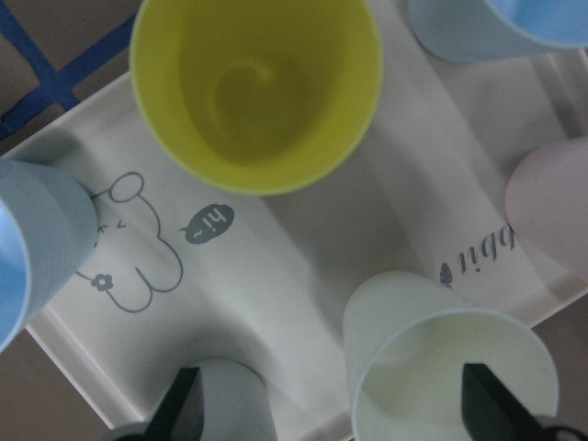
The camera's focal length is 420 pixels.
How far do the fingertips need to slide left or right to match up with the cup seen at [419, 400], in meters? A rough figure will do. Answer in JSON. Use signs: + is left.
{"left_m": -0.05}

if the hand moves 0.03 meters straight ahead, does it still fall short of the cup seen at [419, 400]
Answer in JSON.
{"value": true}

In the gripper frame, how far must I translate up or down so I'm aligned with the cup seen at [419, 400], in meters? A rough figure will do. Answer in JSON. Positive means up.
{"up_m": -0.04}

